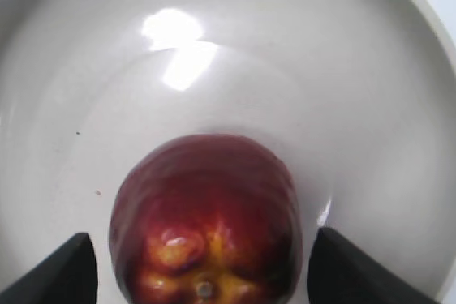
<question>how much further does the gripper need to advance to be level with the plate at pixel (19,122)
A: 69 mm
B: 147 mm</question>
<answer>A</answer>
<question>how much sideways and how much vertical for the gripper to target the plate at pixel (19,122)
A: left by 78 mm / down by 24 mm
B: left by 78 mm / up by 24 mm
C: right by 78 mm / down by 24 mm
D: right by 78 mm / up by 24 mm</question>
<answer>B</answer>
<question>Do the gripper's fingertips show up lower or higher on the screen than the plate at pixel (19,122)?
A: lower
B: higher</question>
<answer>A</answer>
